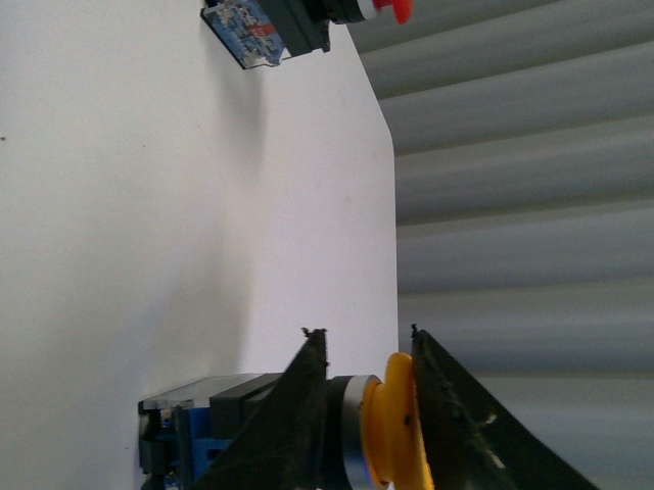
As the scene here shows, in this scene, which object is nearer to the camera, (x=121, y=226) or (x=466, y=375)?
(x=466, y=375)

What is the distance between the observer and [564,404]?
603mm

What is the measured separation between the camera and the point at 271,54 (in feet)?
0.57

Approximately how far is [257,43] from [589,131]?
2.352ft

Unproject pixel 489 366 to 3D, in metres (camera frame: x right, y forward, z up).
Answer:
(0.271, 0.676, -0.197)

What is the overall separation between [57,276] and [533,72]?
837mm

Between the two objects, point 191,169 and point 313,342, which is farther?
point 191,169

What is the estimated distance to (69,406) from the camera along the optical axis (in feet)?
0.33

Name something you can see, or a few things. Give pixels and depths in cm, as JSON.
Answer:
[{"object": "yellow button", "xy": [393, 425], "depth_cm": 8.5}, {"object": "red-topped button", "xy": [296, 26], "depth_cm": 15.6}]

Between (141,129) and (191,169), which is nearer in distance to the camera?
(141,129)

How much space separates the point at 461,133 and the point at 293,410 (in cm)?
78.4

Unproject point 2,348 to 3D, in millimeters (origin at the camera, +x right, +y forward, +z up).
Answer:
(-70, 86, -21)

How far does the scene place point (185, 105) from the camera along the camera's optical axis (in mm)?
146

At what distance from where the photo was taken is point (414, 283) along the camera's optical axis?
0.74 m

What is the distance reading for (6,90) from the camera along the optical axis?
0.293 ft

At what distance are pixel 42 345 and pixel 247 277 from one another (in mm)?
94

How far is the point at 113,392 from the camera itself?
113 mm

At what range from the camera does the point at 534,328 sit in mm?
646
